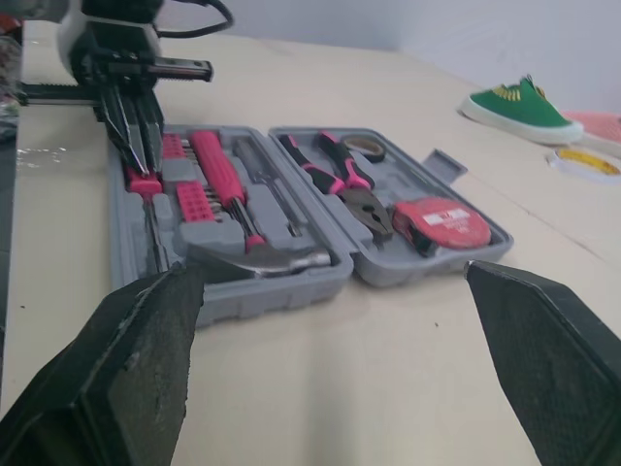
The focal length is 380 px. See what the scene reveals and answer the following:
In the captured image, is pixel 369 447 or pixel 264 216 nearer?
pixel 369 447

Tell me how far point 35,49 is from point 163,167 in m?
0.366

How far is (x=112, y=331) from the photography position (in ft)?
0.201

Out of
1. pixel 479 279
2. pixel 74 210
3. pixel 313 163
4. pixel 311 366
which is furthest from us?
pixel 313 163

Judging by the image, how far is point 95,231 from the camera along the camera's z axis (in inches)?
8.73

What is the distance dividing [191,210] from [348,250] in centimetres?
9.7

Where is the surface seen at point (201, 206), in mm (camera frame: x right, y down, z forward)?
(-67, -16, 231)

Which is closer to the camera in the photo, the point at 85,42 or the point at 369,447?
the point at 369,447

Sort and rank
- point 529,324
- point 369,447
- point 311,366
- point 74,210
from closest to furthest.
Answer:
point 529,324 → point 369,447 → point 311,366 → point 74,210

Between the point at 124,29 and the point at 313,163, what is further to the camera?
the point at 313,163

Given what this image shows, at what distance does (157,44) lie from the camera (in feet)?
0.842

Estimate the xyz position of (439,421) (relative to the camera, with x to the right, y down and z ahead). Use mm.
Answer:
(55, 82, 164)

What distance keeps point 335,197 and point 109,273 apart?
0.493 feet

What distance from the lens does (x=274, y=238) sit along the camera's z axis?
0.730 feet

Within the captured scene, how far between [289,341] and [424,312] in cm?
8.2

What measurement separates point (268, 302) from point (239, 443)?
65mm

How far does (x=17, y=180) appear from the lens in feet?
0.813

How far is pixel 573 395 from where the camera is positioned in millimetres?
61

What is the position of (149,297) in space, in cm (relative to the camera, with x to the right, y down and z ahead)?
(-3.0, 1.2, 7.1)

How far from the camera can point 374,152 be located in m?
0.360

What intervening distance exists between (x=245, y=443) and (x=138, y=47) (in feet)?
0.795

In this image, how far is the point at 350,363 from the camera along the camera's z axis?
18.1cm

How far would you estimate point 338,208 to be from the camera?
260 mm
